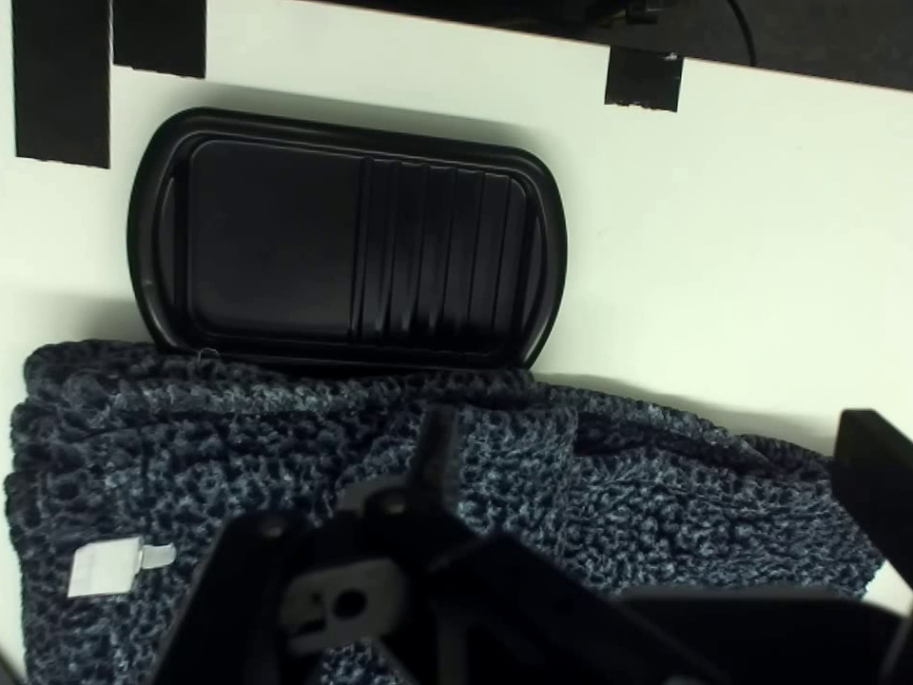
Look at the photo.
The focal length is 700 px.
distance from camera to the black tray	0.438 metres
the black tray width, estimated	0.150 metres
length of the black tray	0.265 metres
